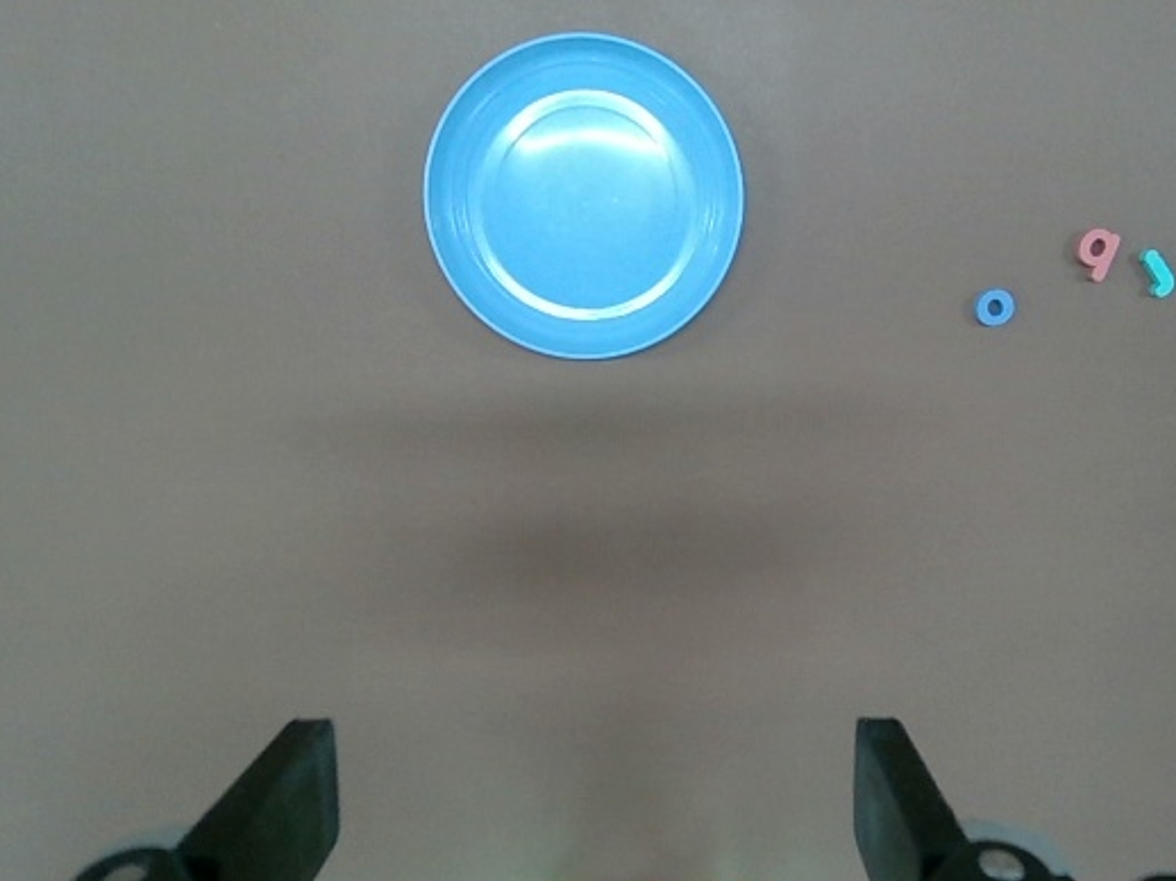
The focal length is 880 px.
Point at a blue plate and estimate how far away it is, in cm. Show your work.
Location: (584, 173)
Edges: (584, 35), (584, 357)
Span in the image = 357 - 35 = 322 px
True span ≈ 19.6 cm
Depth = focal length · true span / span in the image = 880 · 19.6 / 322 = 53.6 cm
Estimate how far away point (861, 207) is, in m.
0.575
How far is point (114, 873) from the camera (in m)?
0.103
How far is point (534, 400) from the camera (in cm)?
59.4
